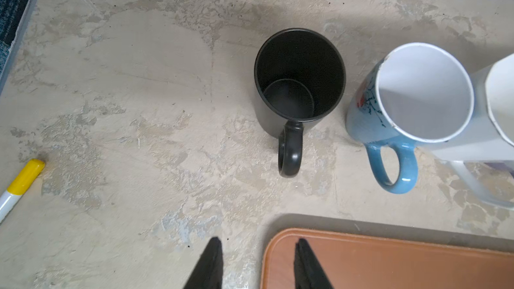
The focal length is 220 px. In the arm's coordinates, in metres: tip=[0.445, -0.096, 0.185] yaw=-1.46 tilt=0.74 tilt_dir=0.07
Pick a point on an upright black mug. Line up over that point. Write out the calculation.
Upright black mug: at (298, 80)
Spot straight below the gripper: (258, 215)
Gap right in the picture: about 0.050 m
Gap up in the picture: about 0.153 m
Picture right, in the arm's axes = (cos(yaw), sin(yaw)) = (cos(-1.46), sin(-1.46)) = (0.111, -0.994)
Picture up, in the arm's axes = (-sin(yaw), cos(yaw)) = (0.994, 0.111)
Move = gap right * picture right + gap up * picture up = 0.050 * (0.111, -0.994) + 0.153 * (0.994, 0.111) = (0.158, -0.033) m
Target = tip + move = (0.445, -0.096) + (0.158, -0.033) = (0.603, -0.129) m
Distance to move = sqrt(0.158^2 + (-0.033)^2) = 0.161 m
Lined up to begin with (within 0.02 m)? 0.161 >= 0.02, so no
